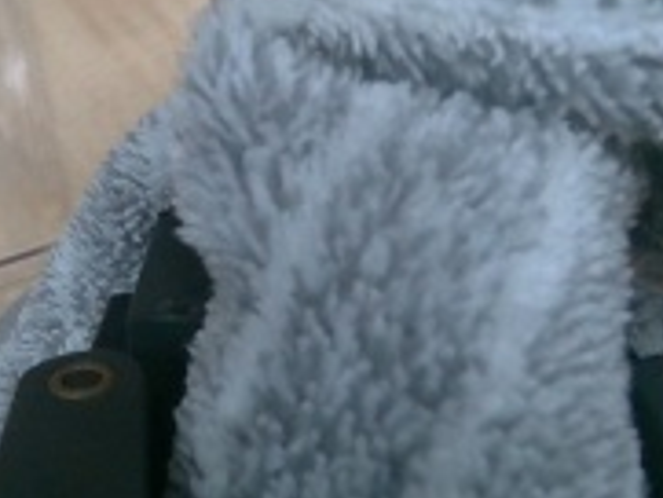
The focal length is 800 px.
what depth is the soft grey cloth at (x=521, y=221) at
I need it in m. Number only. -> 0.072
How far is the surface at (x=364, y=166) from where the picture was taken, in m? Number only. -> 0.074
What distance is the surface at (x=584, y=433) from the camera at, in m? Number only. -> 0.068
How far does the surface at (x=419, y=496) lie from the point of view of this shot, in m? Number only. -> 0.066
